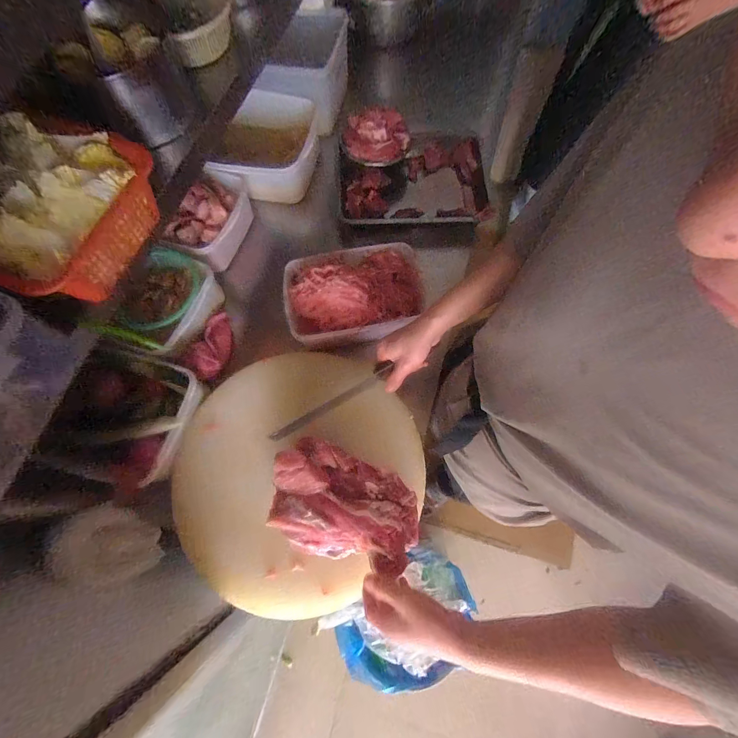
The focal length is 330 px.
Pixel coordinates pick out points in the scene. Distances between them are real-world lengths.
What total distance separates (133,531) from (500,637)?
1.875 feet

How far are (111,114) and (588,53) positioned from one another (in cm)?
102.6

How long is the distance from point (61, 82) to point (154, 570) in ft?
2.37

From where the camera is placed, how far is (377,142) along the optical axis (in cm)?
73.8

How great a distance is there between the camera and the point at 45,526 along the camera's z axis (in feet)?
1.61

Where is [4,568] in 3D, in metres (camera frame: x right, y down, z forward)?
(-0.501, 0.275, 0.458)

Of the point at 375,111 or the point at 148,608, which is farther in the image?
the point at 375,111

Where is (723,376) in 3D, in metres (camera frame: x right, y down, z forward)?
(0.196, 0.004, 0.184)

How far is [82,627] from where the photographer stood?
487 millimetres

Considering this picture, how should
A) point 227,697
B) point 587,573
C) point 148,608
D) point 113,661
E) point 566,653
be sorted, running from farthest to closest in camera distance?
point 587,573 > point 227,697 > point 148,608 > point 113,661 > point 566,653

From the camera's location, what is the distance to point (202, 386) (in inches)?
24.11

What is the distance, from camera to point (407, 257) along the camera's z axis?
666mm

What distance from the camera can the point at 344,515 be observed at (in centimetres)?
47.7

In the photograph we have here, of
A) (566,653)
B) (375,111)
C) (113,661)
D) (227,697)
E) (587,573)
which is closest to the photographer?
(566,653)

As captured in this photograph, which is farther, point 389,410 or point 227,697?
point 227,697

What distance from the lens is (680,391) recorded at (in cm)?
20.6

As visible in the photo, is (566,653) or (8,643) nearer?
(566,653)

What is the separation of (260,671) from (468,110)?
1762mm

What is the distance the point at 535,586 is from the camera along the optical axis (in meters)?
1.27

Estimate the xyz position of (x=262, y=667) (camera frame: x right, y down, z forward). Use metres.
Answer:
(-0.354, 0.993, 1.110)

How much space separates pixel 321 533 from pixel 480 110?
1002 mm

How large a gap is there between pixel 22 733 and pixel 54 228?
0.61m

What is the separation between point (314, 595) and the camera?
1.651ft
